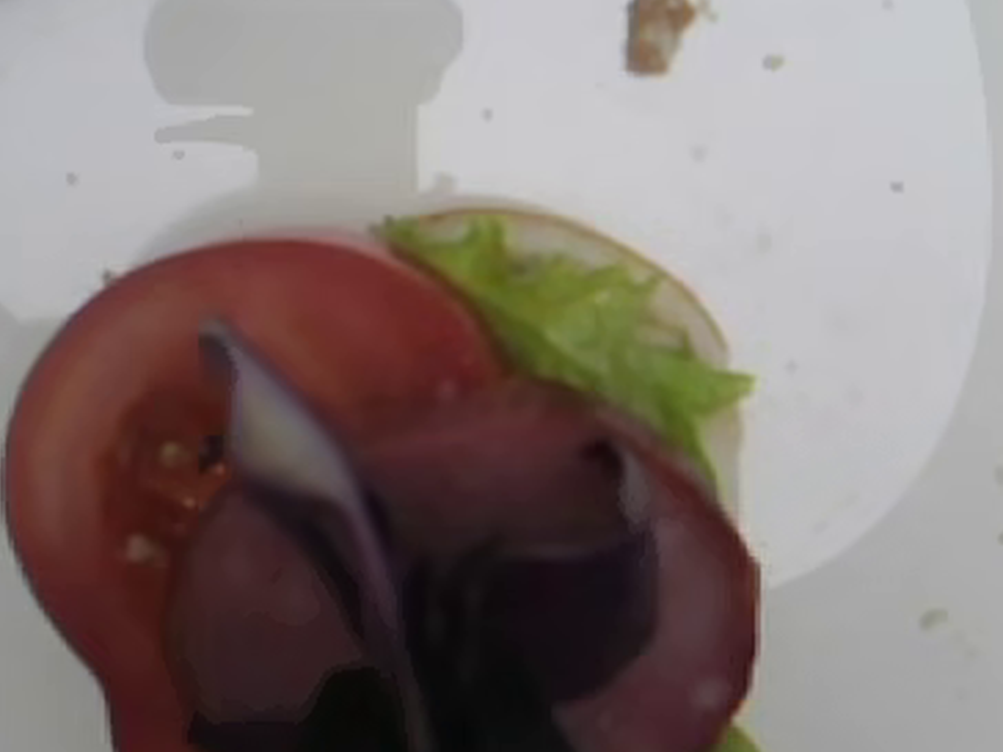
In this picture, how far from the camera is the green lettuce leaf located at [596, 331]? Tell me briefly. Close to 6.1 inches.
